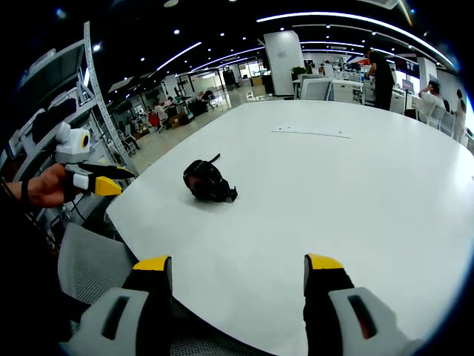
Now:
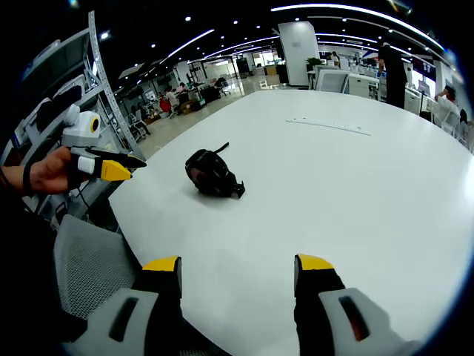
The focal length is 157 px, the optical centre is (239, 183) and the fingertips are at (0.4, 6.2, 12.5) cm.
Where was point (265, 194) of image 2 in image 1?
[257, 197]
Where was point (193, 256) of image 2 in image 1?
[194, 256]
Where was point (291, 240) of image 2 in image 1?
[287, 242]
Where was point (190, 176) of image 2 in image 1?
[188, 184]
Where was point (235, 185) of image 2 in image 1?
[228, 191]
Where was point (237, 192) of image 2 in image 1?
[231, 196]
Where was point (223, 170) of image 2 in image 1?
[217, 178]
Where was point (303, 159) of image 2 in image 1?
[291, 165]
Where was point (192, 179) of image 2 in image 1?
[189, 187]
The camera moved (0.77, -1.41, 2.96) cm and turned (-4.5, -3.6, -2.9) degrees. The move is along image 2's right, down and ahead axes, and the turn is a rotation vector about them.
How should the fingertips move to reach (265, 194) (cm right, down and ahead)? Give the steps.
Same point in image 1: (257, 197)
Lens distortion: small
Corrected for the turn = (257, 197) rotated by (4.5, 3.6, 2.9) degrees = (267, 186)
Shift in y = 186 - 194 = -8 px, too small to triangulate
Estimated depth ≈ 27.9 cm
Right of the camera = (x - centre x) · depth / focal length = (265 - 239) · 27.9 / 157 = 4.6 cm
Down from the camera = (y - centre y) · depth / focal length = (194 - 183) · 27.9 / 157 = 2.0 cm
Offset = (right, down, depth) - fingertips = (4.6, 2.0, 27.9) - (0.4, 6.2, 12.5) = (4.2, -4.2, 15.4) cm
Is that point where the fingertips would close? no
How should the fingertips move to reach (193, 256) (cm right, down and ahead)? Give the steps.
Same point in image 1: (194, 256)
Lens distortion: significant, but it mostly cancels in the depth
Corrected for the turn = (194, 256) rotated by (4.5, 3.6, 2.9) degrees = (203, 238)
Shift in y = 238 - 256 = -18 px
Pixels from centre = 238 - 183 = 55 px
Depth = (focal length · move down - pixels from centre · move ahead) / shift = (157 · (-1.41) - 55 · 2.96) / (-18) = (-221.37 - 162.8) / (-18) = -384.17 / (-18) = 21.3 cm
Right of the camera ≈ -7.0 cm
Down from the camera ≈ 11.1 cm
Offset = (right, down, depth) - fingertips = (-7.0, 11.1, 21.3) - (0.4, 6.2, 12.5) = (-7.4, 4.9, 8.8) cm
Is that point where the fingertips would close? no
